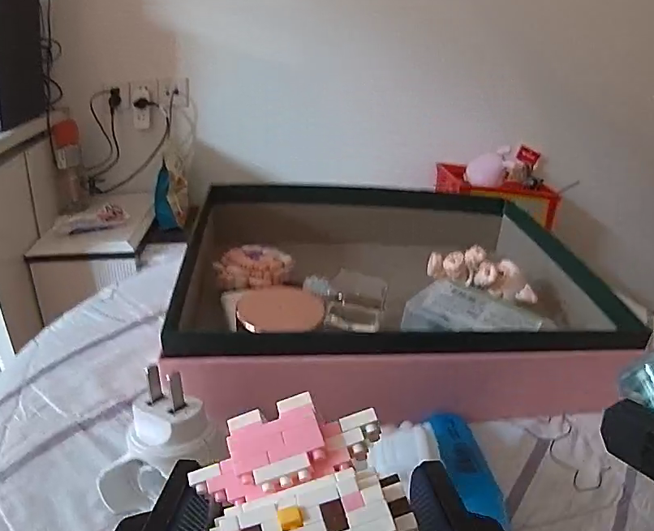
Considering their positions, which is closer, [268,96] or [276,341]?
[276,341]

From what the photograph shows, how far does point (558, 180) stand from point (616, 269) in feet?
1.563

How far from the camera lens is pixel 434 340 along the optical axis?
9.34 inches

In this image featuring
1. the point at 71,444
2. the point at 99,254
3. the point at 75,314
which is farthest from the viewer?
the point at 99,254

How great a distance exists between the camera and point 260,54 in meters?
1.300

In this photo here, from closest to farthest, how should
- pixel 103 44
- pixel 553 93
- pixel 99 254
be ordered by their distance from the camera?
pixel 99 254 < pixel 103 44 < pixel 553 93

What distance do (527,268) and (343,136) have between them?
3.553 ft

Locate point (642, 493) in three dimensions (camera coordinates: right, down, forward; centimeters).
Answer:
(17.4, 11.5, 21.1)

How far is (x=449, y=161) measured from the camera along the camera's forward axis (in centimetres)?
148.0

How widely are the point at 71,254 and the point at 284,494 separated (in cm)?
116.2

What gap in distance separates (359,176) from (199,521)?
1428mm

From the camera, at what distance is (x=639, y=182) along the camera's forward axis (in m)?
1.551

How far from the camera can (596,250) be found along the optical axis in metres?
1.655

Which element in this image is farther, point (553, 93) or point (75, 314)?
point (553, 93)

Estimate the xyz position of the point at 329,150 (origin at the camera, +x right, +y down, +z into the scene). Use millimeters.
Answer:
(7, -338, 1436)

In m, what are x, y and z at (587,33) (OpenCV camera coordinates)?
(0.829, -0.776, 1.325)

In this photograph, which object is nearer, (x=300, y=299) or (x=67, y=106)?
(x=300, y=299)

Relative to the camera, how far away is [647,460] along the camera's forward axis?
11.6 cm

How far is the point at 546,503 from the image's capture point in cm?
20.8

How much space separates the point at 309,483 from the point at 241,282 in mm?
264

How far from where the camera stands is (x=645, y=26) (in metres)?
1.310

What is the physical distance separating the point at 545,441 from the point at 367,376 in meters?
0.112

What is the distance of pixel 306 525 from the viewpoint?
79 mm
